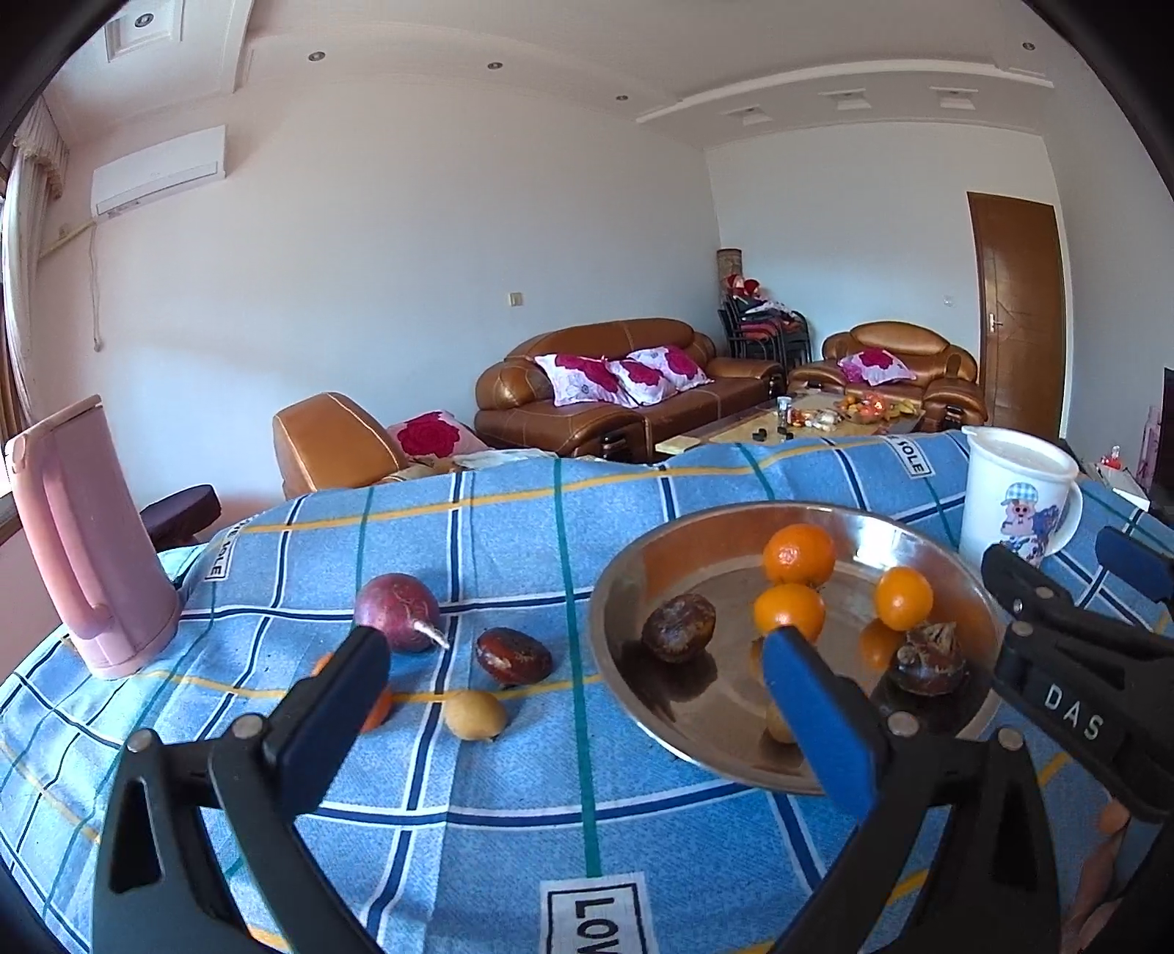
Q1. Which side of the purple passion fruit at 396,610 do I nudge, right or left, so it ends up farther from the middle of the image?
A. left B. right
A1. B. right

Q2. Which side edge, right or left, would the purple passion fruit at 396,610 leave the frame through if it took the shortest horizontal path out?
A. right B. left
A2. B. left

